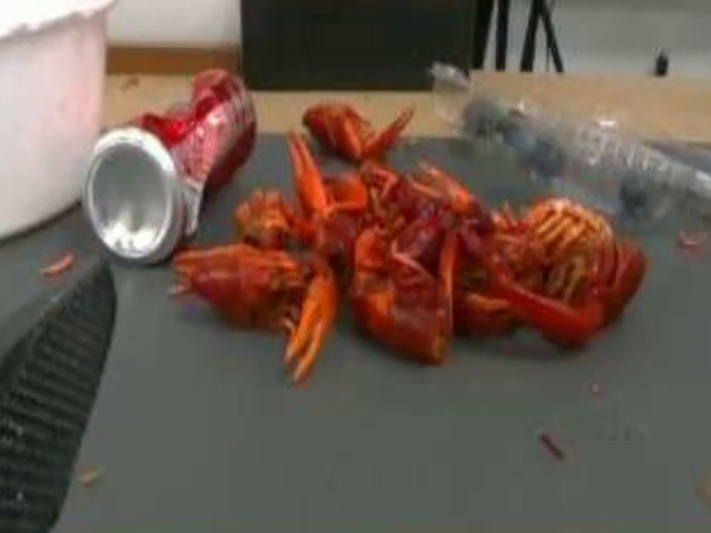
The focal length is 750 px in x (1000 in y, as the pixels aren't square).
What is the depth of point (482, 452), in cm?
27.3
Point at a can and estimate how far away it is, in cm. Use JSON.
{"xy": [155, 165], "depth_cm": 37.6}
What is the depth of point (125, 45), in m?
0.787
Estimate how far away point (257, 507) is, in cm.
24.5
